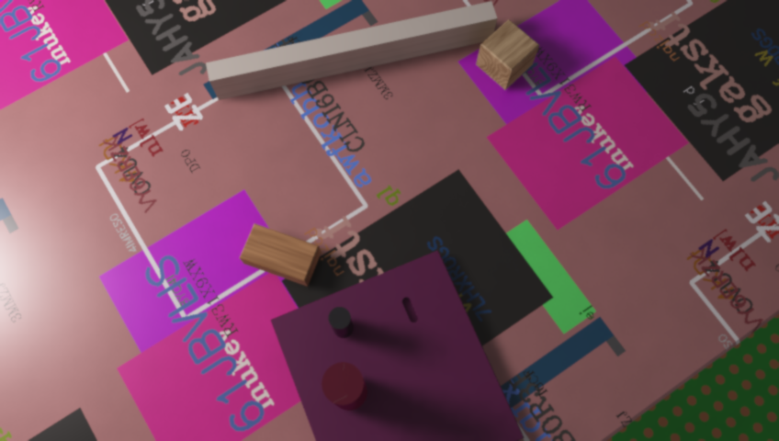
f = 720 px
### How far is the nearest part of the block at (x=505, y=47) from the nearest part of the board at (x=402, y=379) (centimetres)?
11.2 cm

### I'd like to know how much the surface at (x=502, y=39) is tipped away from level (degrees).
0°

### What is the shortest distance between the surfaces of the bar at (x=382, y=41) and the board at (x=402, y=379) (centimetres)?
12.5 cm

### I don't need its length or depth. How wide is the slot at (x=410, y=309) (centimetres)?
0.5 cm

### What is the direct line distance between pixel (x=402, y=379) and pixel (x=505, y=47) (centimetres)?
19.9 cm

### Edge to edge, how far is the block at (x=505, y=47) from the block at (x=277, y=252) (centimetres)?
14.9 cm

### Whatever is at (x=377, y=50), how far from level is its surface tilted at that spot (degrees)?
90°

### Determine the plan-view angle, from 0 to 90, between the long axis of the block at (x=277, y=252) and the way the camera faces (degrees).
70°

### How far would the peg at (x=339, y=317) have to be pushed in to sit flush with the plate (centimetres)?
3.2 cm

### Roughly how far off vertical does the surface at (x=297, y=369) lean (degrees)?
90°

